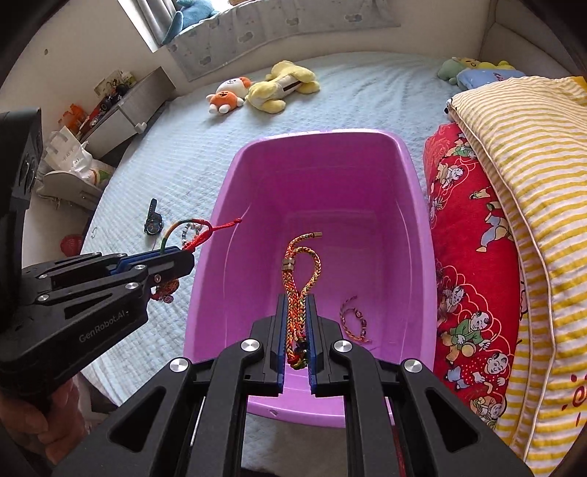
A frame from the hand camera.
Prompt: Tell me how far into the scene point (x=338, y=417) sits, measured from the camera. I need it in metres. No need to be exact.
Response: About 0.15 metres.

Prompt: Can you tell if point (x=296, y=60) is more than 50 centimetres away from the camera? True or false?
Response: true

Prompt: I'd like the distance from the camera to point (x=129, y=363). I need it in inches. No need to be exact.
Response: 16 inches, roughly.

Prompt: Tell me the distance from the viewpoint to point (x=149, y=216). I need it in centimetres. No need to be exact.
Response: Roughly 54 centimetres.

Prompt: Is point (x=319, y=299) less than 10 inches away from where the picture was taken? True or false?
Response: false

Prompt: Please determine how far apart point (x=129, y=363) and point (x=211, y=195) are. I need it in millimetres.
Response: I'd say 514 millimetres.

